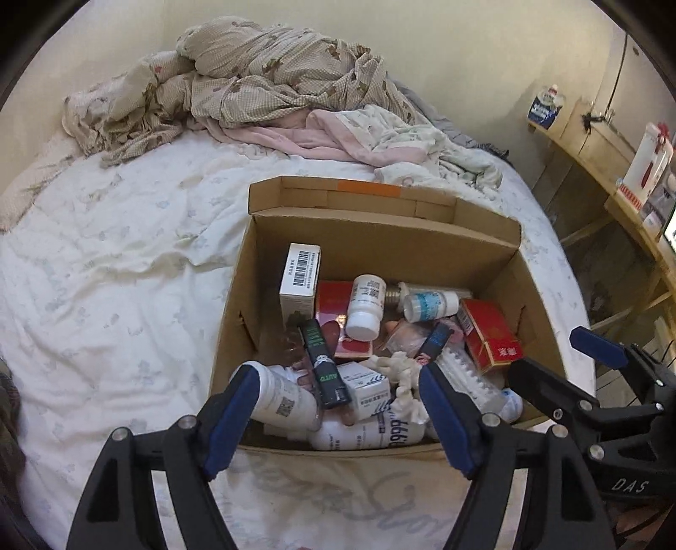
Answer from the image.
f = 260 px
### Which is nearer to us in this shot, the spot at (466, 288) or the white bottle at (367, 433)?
The white bottle at (367, 433).

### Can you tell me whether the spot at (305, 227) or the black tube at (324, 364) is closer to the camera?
The black tube at (324, 364).

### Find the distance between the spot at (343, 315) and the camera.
Roughly 244 millimeters.

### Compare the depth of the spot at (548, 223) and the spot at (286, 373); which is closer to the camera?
The spot at (286, 373).

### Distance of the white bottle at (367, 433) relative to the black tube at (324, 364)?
Roughly 62 millimeters.

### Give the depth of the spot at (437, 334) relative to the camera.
Roughly 214 millimeters.

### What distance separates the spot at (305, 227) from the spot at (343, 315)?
Roughly 88 millimeters.

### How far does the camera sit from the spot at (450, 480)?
Roughly 178 millimeters.

